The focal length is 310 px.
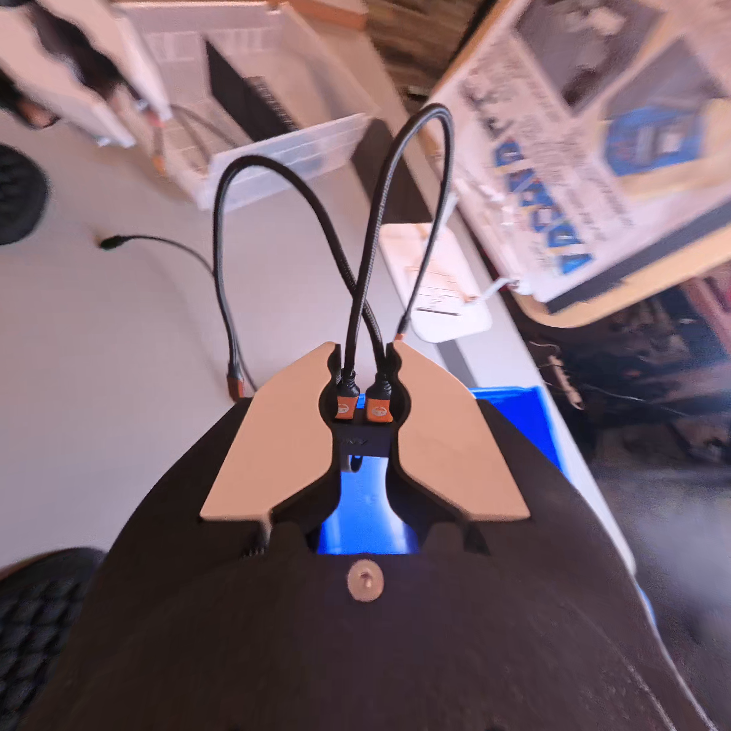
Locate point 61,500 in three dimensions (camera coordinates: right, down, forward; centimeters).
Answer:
(-26.7, 11.8, 26.9)

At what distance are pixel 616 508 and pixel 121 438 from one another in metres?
2.112

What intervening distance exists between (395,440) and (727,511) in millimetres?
2997

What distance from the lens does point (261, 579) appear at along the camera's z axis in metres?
0.049

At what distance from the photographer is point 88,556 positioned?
0.256m

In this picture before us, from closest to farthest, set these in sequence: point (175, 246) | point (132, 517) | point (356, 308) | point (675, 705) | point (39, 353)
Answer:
point (675, 705) → point (132, 517) → point (356, 308) → point (39, 353) → point (175, 246)

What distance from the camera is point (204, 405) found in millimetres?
338

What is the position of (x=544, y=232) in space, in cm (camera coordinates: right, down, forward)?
(20.1, -14.9, 34.4)

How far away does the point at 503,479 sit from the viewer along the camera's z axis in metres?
0.070

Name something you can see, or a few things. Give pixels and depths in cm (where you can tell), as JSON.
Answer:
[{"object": "clear plastic box", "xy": [284, 154]}, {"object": "thin black cable", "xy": [109, 242]}, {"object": "black USB hub", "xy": [364, 441], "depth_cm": 14.3}]

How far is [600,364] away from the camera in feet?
5.533

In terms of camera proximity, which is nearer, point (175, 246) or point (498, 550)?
point (498, 550)

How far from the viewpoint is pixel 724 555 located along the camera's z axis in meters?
1.785

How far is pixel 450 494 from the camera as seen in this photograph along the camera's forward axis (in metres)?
0.067

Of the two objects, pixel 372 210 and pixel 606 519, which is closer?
pixel 372 210

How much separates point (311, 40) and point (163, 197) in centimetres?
33.3

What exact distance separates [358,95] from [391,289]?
0.970 ft

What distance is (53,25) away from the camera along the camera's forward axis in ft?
0.628
